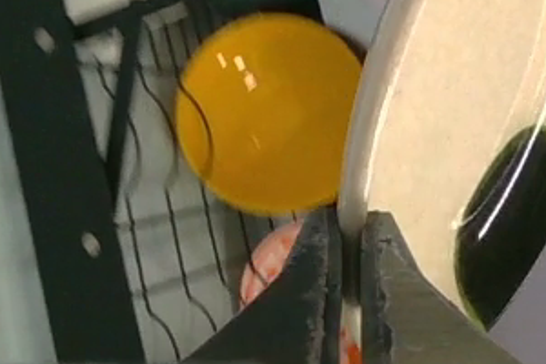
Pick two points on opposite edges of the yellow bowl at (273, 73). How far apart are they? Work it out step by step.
Real span ≈ 12.7 cm
Edge pixels: (244, 209), (282, 15)
Apparent span = √((282 − 244)² + (209 − 15)²) = 198 px
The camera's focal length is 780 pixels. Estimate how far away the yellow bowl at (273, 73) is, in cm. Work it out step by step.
Distance from the camera = focal length × real span / apparent span = 780 × 12.7 / 198 = 50.0 cm
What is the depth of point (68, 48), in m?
0.34
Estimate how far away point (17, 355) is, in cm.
36.1
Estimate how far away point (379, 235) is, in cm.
12.3
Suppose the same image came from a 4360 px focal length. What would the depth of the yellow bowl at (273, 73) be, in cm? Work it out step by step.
Distance from the camera = focal length × real span / apparent span = 4360 × 12.7 / 198 = 279.7 cm
